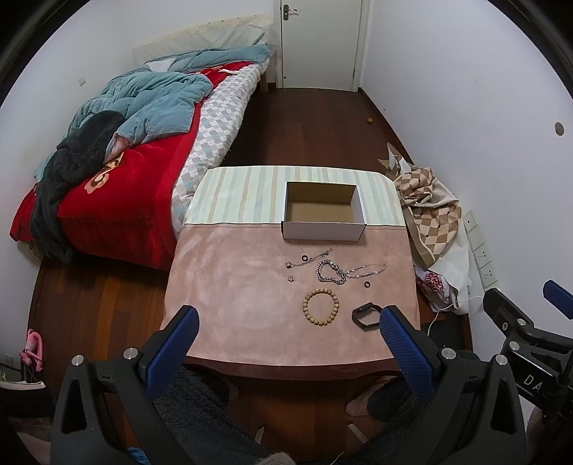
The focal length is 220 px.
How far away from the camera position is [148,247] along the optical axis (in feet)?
2.060

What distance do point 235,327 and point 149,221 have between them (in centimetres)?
41.5

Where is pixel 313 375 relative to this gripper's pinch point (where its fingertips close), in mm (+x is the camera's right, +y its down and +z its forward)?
(50, 229, 249)

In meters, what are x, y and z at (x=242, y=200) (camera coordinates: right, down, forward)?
(-0.123, -0.113, 0.575)

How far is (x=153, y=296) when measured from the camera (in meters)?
0.858

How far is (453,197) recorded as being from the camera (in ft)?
2.542

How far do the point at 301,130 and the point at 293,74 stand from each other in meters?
1.052

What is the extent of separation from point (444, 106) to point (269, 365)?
4.446ft

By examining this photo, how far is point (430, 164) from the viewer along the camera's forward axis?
3.449 ft

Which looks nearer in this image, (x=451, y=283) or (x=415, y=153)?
(x=451, y=283)

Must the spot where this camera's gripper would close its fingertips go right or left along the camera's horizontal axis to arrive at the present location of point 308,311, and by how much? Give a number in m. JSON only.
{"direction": "right", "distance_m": 0.042}

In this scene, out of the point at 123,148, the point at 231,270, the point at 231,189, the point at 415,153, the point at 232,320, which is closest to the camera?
the point at 232,320

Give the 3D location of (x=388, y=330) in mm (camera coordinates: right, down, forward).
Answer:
(52, 45, 98)

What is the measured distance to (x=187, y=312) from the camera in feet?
0.322

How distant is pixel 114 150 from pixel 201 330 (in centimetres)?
81.8

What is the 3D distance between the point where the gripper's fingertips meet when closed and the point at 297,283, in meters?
0.332

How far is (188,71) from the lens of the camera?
4.383 ft

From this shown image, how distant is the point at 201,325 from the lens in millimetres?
406

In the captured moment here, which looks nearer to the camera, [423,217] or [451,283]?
[451,283]

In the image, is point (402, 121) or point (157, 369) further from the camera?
point (402, 121)

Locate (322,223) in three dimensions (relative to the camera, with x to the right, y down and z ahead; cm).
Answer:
(7.2, -4.0, 45.3)

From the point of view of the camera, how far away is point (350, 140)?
1.480 metres

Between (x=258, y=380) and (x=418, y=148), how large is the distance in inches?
61.51

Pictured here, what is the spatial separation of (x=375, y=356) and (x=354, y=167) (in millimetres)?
1215

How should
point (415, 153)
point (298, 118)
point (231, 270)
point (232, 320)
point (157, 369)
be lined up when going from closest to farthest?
point (157, 369), point (232, 320), point (231, 270), point (415, 153), point (298, 118)

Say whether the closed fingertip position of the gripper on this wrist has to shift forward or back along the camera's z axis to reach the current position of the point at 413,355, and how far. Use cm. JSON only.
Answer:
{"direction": "back", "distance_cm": 5.9}

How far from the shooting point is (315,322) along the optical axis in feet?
1.351
